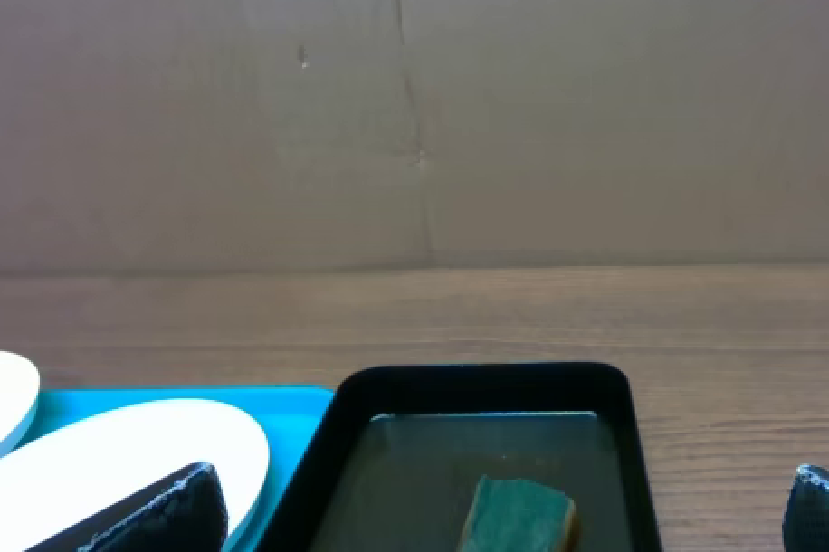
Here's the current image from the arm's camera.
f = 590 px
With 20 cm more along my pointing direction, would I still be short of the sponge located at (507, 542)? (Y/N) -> N
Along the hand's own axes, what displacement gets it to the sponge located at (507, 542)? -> right by 0.2 cm; down by 15.5 cm; forward by 12.9 cm
